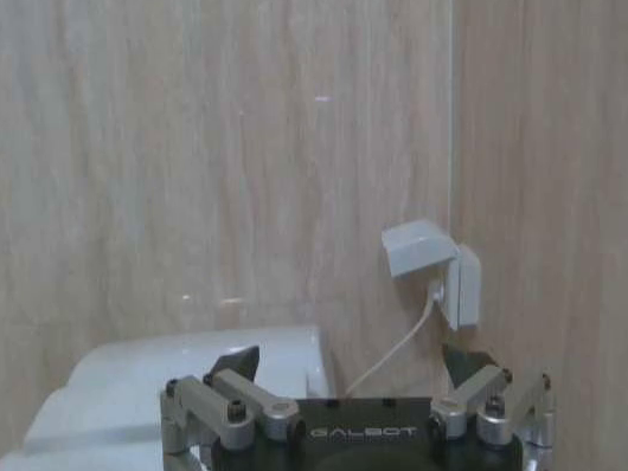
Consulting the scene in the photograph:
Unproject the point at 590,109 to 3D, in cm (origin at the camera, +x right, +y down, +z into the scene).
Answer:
(25.4, -8.7, 33.6)

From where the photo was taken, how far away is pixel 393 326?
29.33 inches

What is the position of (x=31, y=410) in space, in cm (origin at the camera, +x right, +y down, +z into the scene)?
(-53.7, 25.0, 76.2)

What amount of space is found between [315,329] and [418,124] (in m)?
0.336

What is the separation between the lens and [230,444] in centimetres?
12.5

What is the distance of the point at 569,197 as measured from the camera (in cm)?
36.9

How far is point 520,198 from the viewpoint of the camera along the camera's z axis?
1.516 ft

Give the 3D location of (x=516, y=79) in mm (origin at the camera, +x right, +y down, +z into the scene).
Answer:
(252, -146, 465)

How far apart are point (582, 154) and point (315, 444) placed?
354mm

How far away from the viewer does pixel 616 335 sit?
0.311m

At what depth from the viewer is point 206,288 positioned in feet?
2.454

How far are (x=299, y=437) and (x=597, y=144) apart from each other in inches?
13.63

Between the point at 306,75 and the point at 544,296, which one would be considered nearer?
the point at 544,296

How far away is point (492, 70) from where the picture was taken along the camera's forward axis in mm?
526

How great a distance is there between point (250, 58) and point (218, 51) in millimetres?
56

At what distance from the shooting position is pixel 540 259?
421mm

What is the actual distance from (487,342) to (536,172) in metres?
0.228

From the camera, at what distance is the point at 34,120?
2.322 feet

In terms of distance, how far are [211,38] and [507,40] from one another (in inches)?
18.88

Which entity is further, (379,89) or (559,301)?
(379,89)
